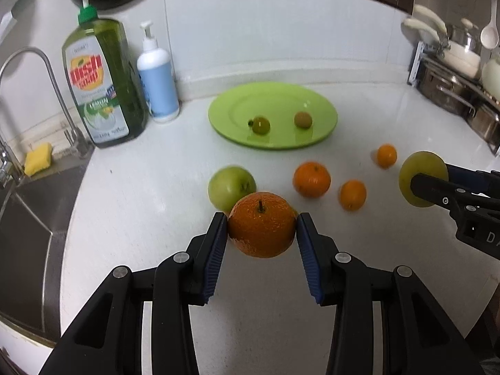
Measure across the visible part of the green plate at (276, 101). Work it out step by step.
Actual size ≈ 21.6 cm
Edge pixels: (208, 113), (337, 118)
Size in pixels = √((337 - 208)² + (118 - 113)²) = 129 px
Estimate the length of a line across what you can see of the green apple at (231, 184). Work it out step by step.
Actual size ≈ 4.7 cm
Edge pixels: (211, 201), (248, 172)
Size in pixels = √((248 - 211)² + (201 - 172)²) = 47 px
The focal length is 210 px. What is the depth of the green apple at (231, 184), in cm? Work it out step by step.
Depth = focal length · actual size / size in pixels = 210 · 4.7 / 47 = 21.0 cm
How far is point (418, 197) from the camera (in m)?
0.136
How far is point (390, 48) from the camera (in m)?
0.483
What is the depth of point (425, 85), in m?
0.489
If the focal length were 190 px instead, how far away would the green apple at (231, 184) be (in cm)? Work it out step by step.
Depth = focal length · actual size / size in pixels = 190 · 4.7 / 47 = 19.0 cm
